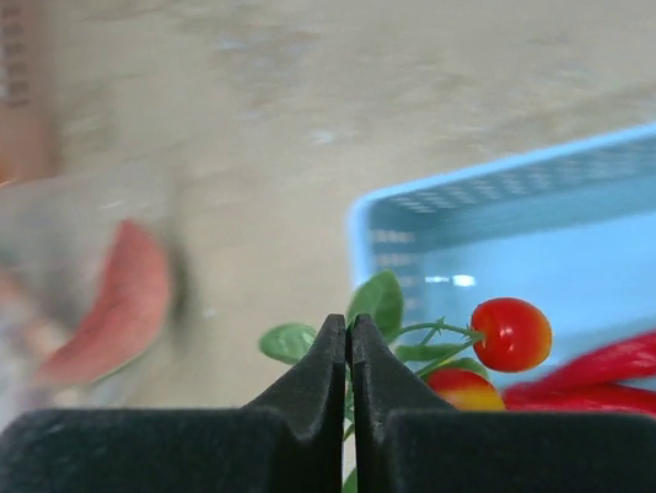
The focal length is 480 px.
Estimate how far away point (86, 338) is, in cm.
36.2
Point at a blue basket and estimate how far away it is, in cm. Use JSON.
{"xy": [611, 230], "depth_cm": 29.1}
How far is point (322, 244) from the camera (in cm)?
37.8
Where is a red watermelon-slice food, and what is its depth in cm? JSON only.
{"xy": [125, 321], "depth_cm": 38.3}
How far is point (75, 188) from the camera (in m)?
0.500
